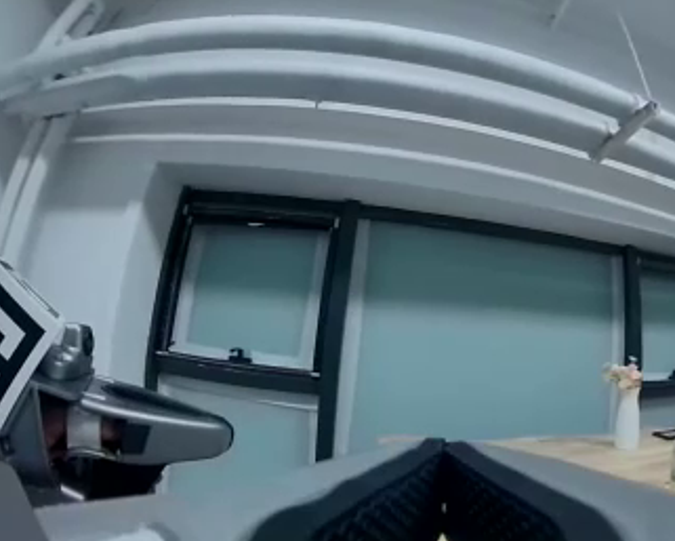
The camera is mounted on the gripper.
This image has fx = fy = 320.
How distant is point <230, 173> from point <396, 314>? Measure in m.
Best guess: 0.982 m.

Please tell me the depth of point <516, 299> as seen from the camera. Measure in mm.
I'd say 1445 mm.

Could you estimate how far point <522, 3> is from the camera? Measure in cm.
Looks like 131.7 cm.

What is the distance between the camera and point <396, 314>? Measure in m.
Depth: 1.474 m.

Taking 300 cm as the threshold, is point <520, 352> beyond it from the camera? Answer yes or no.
no

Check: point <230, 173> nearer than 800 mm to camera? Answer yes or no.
no

